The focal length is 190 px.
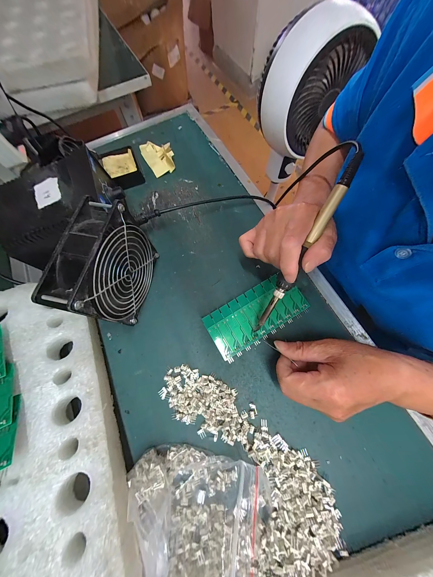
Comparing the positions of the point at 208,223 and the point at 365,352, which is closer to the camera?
the point at 365,352

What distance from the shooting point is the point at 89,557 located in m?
0.149

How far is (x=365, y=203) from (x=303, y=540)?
13.85 inches

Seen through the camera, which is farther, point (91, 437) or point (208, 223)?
point (208, 223)

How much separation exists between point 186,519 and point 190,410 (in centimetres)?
9.9

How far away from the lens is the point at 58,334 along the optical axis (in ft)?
0.754

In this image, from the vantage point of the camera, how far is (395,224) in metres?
0.196

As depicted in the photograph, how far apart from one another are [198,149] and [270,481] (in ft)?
1.703

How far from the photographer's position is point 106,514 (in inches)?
6.35

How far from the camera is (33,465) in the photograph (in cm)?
17.4

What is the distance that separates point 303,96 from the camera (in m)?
0.404

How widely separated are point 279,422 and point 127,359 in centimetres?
21.0

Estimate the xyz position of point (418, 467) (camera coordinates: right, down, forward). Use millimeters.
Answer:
(225, 200, 209)

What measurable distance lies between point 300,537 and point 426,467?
0.529 ft

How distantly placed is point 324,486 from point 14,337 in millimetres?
386

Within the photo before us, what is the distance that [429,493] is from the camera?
200 mm

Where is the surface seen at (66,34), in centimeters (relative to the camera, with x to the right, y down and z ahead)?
(-31.2, -52.8, 38.8)

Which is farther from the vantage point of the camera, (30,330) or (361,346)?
(30,330)

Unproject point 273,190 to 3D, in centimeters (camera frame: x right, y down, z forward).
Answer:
(25.9, -44.3, 84.9)

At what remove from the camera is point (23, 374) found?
0.671 ft

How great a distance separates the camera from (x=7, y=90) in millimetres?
368
